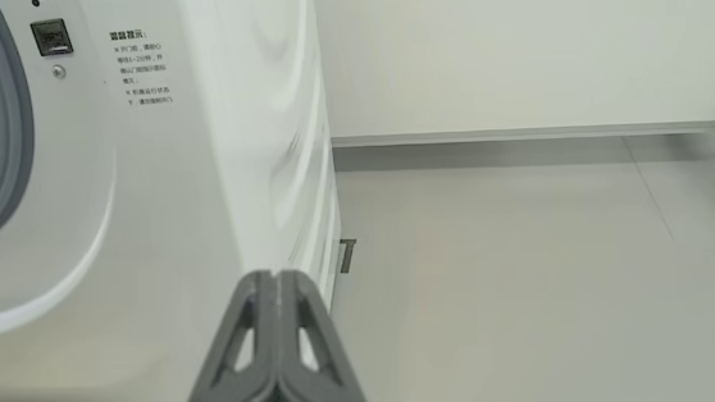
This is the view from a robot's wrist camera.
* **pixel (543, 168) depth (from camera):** 916mm
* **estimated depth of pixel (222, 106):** 326mm
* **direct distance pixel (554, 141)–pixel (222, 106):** 734mm
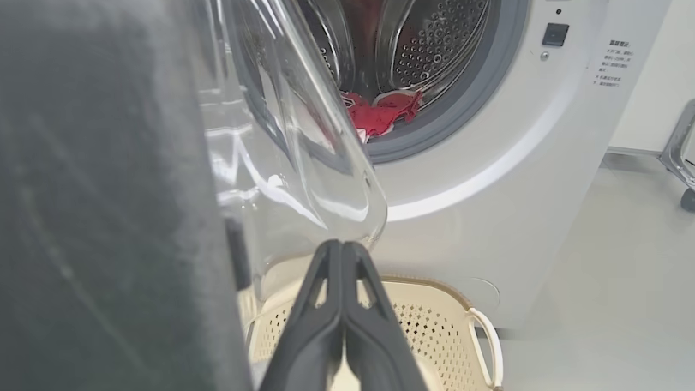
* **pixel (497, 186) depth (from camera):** 421mm
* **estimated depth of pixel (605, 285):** 685mm
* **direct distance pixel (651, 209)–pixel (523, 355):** 527mm
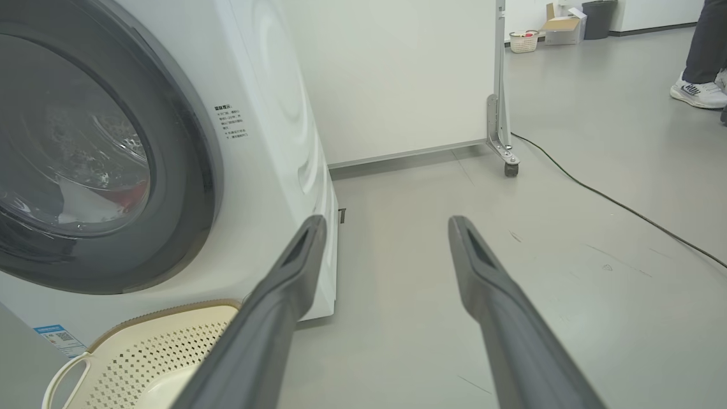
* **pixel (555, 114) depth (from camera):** 1090mm
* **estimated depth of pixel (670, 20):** 1699mm
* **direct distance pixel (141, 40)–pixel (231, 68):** 84mm
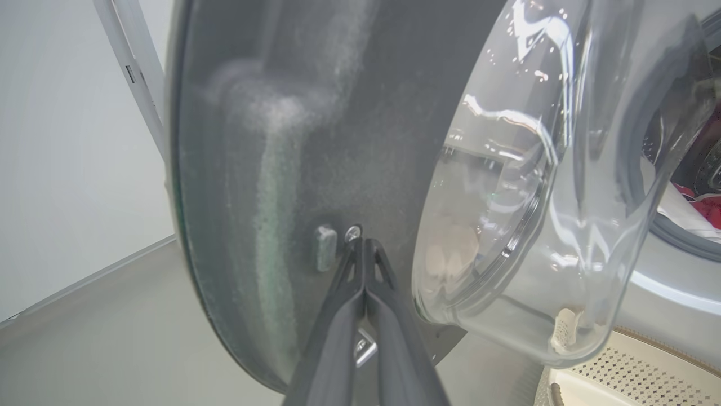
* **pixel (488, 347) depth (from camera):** 470mm
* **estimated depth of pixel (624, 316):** 368mm
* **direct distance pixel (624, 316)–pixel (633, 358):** 58mm
